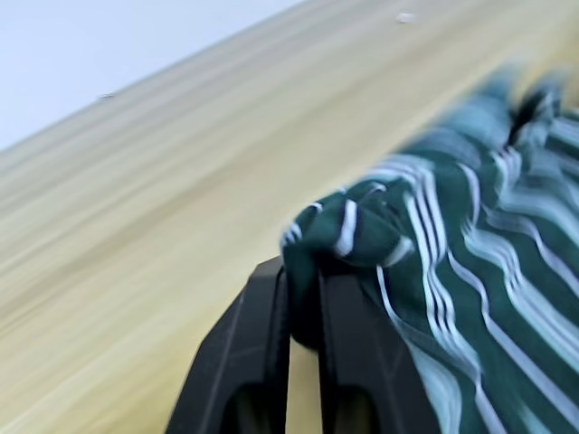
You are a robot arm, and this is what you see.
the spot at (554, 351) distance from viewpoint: 12 cm
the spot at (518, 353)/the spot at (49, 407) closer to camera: The spot at (518, 353)
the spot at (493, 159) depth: 20 cm
